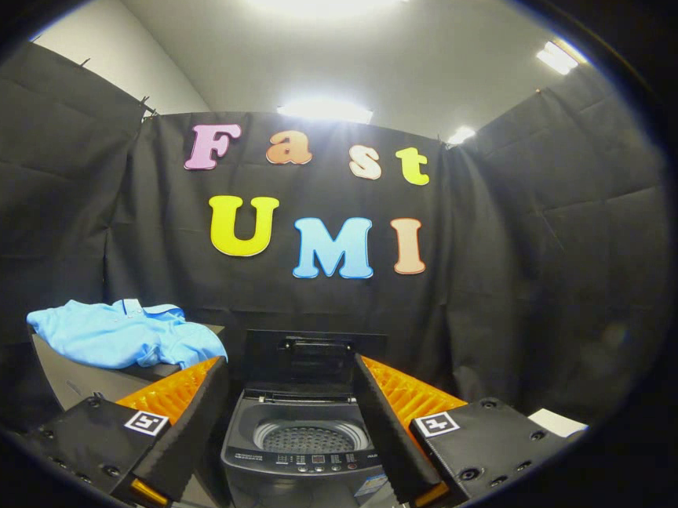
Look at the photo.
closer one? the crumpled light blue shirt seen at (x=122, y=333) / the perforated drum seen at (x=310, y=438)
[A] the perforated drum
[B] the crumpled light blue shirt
B

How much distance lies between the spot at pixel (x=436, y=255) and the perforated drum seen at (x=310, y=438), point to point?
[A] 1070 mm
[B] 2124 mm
A

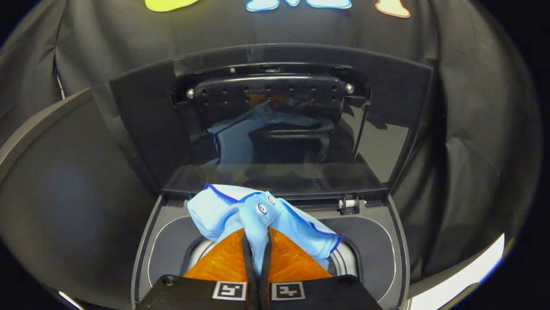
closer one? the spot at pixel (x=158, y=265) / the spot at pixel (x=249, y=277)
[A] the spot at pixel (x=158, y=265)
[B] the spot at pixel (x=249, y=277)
B

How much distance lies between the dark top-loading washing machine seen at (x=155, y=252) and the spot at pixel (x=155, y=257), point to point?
10 mm.

